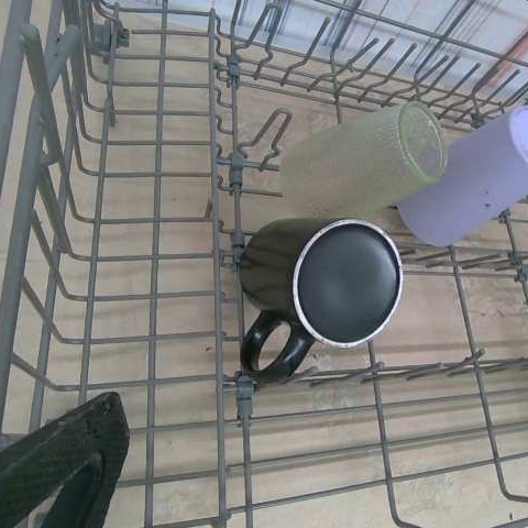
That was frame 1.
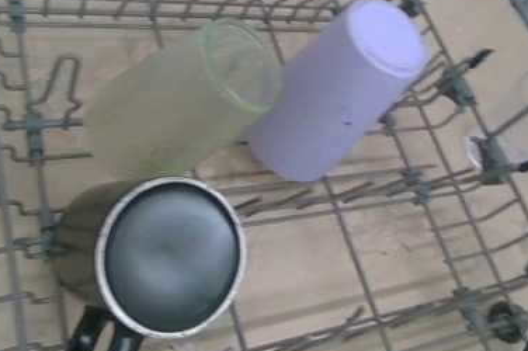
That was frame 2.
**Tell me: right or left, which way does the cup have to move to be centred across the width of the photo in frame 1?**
left

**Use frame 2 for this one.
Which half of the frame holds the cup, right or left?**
left

